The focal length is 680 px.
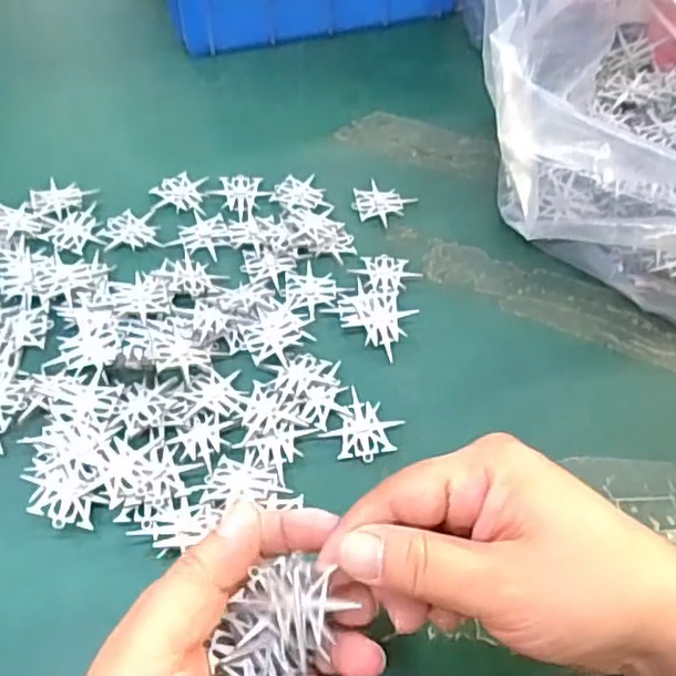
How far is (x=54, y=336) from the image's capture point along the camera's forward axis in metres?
0.357

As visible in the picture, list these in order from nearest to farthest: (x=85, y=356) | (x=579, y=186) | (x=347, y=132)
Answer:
(x=85, y=356) → (x=579, y=186) → (x=347, y=132)

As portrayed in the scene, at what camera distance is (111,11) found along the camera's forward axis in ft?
1.769

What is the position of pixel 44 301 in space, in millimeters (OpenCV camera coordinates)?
(-158, -19, 366)

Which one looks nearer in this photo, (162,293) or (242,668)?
(242,668)

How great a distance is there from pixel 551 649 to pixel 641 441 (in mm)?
173

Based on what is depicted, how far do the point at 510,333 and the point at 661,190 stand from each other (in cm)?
11.5

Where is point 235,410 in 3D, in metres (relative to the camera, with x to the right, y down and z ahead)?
(-0.051, 0.036, 0.336)

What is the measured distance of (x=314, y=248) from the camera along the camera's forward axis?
401mm

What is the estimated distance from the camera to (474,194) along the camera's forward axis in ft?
1.436

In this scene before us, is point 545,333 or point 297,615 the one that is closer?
point 297,615

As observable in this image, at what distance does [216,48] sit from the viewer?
1.655ft

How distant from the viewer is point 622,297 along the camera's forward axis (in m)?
0.397

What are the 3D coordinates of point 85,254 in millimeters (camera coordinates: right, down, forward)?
(-145, -48, 392)

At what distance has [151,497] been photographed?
12.03 inches

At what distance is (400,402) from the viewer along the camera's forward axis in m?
0.350

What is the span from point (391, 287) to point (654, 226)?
0.152 m

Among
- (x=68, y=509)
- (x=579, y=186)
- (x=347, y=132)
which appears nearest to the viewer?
(x=68, y=509)

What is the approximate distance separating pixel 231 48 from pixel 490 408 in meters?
0.340

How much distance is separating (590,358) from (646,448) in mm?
55

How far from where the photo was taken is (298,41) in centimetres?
52.3

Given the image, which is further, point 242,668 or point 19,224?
point 19,224

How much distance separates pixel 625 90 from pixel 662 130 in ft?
0.129
